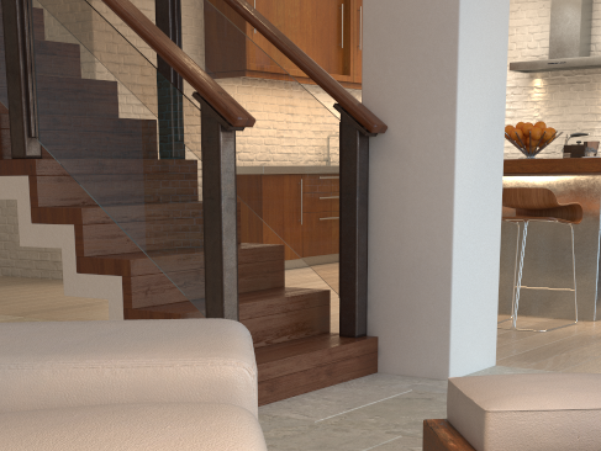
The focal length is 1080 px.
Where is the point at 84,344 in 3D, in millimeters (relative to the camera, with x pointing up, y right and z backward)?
(-251, -461, -2284)

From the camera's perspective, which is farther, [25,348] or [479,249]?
[479,249]

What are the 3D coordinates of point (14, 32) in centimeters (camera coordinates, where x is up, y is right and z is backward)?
(74, -113, -445)

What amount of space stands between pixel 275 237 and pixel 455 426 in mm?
7399

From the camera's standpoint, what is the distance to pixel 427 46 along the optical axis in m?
4.51

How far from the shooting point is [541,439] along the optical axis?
2.07m

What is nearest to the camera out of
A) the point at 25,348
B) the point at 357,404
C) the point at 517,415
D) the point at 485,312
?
the point at 517,415

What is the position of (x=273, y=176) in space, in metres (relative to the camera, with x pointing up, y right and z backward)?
(0.21, -0.12, -4.90)

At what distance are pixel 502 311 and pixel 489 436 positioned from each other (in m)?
4.63

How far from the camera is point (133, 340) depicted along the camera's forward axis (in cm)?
231

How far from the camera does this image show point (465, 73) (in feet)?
14.7

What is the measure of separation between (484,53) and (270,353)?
151 cm

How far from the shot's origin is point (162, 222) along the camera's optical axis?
13.4 feet

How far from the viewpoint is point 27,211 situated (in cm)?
445

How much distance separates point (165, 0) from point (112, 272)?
1.54 metres

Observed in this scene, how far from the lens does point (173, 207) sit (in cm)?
406

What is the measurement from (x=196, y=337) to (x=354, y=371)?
2.26 m

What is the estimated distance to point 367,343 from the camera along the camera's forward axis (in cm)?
461

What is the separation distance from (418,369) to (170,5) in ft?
6.62

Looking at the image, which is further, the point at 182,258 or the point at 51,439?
the point at 182,258

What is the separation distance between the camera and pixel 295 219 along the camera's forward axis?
4.84 meters

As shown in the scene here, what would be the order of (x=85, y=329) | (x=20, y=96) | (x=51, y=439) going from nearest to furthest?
(x=51, y=439)
(x=85, y=329)
(x=20, y=96)
